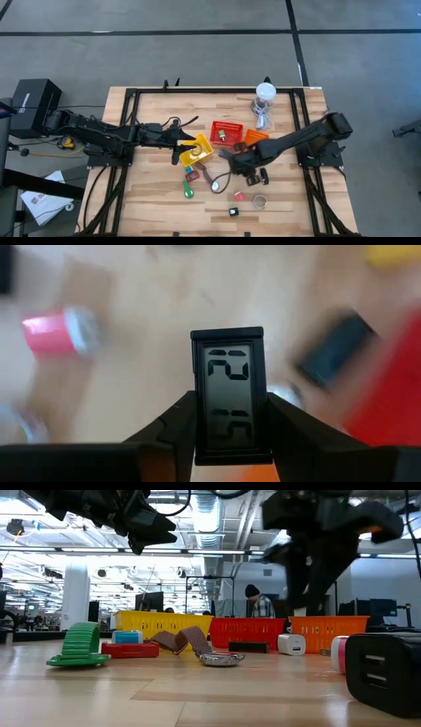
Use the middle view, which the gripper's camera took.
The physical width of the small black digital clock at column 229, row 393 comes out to 3.1 cm.
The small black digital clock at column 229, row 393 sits 9.3 cm from the camera.
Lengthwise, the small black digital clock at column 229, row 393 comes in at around 5.8 cm.
